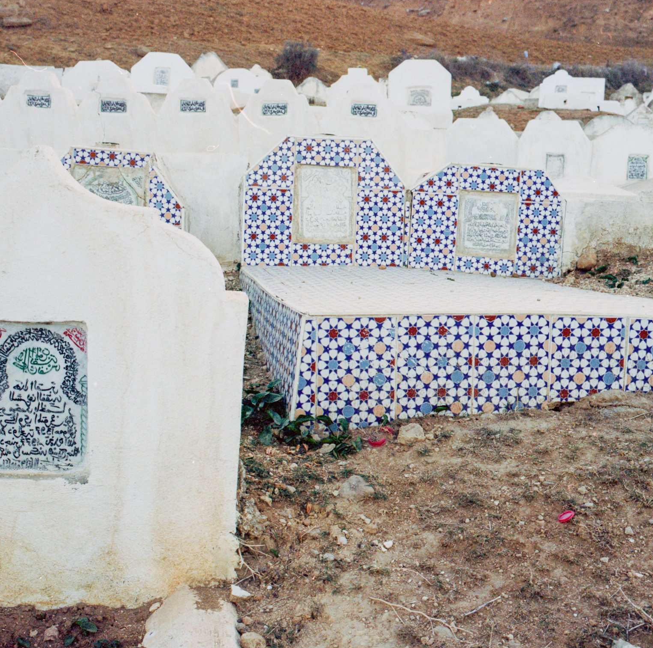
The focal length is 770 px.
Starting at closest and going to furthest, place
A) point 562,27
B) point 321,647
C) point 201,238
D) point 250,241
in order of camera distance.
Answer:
point 321,647, point 250,241, point 201,238, point 562,27

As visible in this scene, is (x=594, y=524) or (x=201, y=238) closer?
(x=594, y=524)

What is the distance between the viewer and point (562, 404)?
4773mm

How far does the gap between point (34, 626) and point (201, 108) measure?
1045 centimetres

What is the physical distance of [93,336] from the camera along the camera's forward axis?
2678 mm

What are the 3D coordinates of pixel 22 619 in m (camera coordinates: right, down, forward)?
(-1.09, 1.06, 2.75)

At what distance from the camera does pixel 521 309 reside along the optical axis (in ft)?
15.9

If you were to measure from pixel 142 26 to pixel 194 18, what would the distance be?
2.64 m

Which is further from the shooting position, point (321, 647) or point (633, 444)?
point (633, 444)

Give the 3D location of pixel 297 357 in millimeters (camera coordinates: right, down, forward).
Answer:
(-170, 194, 4485)

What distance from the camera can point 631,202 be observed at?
26.5 feet

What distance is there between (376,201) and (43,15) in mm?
27742

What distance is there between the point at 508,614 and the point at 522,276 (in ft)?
18.0

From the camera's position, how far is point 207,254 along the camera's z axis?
8.75ft

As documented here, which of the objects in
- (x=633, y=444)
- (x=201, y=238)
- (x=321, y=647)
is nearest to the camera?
(x=321, y=647)

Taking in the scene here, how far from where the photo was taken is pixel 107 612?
280cm

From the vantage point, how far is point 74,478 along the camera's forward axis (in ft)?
9.16

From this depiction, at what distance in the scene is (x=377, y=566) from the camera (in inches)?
120

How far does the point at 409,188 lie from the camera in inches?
314

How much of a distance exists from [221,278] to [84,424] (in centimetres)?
73

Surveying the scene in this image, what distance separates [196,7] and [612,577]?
35.0 m

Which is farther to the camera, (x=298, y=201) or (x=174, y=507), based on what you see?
(x=298, y=201)

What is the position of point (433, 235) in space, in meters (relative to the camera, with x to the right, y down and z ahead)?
(1.09, -0.90, 7.92)
